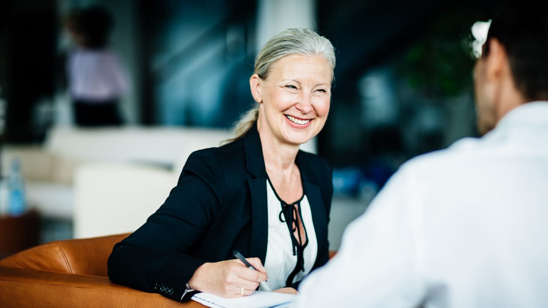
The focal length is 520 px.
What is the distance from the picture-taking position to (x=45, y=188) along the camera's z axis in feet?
14.3

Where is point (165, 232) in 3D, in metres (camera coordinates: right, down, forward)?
(-0.27, 0.20, 1.33)

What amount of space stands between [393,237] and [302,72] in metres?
0.77

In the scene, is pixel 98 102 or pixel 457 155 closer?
pixel 457 155

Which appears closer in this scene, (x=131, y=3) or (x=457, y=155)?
(x=457, y=155)

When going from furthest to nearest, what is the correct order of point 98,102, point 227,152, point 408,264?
point 98,102 → point 227,152 → point 408,264

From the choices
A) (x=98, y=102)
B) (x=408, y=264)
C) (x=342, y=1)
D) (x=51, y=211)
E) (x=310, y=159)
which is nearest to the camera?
(x=408, y=264)

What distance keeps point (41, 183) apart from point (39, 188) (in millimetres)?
195

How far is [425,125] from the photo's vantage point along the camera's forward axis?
26.6ft

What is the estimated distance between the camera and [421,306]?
35.2 inches

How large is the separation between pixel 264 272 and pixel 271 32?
13.1 ft

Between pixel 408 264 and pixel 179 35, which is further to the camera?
pixel 179 35

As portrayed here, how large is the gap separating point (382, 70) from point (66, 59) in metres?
4.68

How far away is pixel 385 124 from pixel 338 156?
3.04 ft

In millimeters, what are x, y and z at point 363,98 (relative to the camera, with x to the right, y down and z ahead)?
(1414, -878, 8297)

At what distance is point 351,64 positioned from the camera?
823cm

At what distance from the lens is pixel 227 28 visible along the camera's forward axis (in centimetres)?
800

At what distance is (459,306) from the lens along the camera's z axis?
2.72 ft

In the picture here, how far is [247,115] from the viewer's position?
1.73 m

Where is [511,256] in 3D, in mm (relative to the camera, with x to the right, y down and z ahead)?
(361, 156, 797)

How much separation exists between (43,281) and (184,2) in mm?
7749

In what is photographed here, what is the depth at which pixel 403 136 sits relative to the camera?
8289 millimetres

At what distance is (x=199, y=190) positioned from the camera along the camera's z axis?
139cm
